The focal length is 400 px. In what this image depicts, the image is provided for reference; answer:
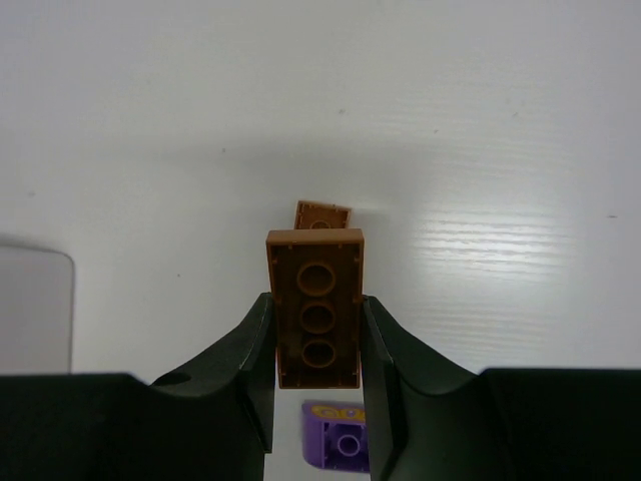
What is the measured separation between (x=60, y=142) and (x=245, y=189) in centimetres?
13.9

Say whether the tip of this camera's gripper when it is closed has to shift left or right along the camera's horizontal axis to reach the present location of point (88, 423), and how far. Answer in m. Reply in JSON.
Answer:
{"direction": "left", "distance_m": 0.016}

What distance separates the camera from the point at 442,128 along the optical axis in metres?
0.23

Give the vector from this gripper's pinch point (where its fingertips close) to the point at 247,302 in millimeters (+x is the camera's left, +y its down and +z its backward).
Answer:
(49, 15, -107)

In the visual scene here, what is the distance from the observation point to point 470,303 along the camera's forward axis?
23.3 centimetres

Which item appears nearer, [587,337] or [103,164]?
[587,337]

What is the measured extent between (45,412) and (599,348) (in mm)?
266

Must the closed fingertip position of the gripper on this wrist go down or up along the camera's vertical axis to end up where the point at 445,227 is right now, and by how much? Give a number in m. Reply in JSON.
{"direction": "up", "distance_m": 0.032}

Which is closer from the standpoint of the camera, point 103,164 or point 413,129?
point 413,129

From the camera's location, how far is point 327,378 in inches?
5.78

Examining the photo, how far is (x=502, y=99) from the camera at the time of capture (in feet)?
0.73

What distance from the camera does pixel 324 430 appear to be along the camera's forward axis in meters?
0.23

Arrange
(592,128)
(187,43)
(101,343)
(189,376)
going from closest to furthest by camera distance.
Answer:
1. (189,376)
2. (592,128)
3. (187,43)
4. (101,343)

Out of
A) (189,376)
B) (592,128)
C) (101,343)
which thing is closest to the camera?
(189,376)

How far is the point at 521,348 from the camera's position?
9.06 inches

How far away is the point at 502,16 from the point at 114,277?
29.2cm

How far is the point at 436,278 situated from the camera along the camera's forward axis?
9.25 inches

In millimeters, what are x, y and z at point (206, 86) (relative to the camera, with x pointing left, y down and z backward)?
(77, -101, -249)

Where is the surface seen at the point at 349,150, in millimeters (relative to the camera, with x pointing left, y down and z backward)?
(-13, -57, -238)

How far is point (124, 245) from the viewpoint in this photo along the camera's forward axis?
0.27 m

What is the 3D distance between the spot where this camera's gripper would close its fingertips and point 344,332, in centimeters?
4.7

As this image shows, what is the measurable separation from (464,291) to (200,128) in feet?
0.63

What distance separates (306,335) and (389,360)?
0.212 ft

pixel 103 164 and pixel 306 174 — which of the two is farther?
pixel 103 164

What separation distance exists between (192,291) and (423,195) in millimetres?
160

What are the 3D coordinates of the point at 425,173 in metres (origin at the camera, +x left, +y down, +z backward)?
(-0.057, -0.042, -0.231)

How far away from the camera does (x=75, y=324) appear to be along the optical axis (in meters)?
0.28
